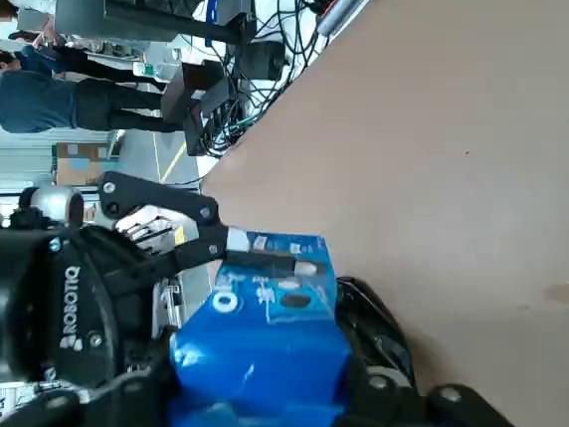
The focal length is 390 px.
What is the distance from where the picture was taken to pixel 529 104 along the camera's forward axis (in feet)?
1.365

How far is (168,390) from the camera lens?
0.389 feet

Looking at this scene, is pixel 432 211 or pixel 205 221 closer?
pixel 205 221

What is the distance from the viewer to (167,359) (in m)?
0.125

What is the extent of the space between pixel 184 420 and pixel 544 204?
1.428 feet

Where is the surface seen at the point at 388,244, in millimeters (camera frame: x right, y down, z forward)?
(162, 48, 600)

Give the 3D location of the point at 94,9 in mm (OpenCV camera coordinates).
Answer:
(-453, -488, 908)

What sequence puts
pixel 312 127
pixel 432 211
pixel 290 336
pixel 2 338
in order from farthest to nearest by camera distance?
1. pixel 312 127
2. pixel 432 211
3. pixel 2 338
4. pixel 290 336

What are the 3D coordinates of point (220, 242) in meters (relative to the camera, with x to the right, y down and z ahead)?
(-0.030, 0.013, 0.179)

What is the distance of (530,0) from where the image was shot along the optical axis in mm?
410

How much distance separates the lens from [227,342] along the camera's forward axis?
117mm

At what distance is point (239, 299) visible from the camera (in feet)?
0.450

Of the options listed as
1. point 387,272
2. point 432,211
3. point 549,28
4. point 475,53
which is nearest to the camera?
point 549,28

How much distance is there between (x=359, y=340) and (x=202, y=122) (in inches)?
31.09

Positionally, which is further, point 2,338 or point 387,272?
point 387,272

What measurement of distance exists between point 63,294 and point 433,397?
6.58 inches

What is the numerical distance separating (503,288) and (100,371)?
1.438ft

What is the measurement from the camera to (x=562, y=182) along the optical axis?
39.4cm

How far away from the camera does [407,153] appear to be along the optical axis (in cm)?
56.0

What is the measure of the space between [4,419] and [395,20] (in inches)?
24.61

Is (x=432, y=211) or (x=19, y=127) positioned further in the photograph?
(x=19, y=127)

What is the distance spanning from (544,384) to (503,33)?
39.7cm

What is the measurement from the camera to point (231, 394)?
115 mm
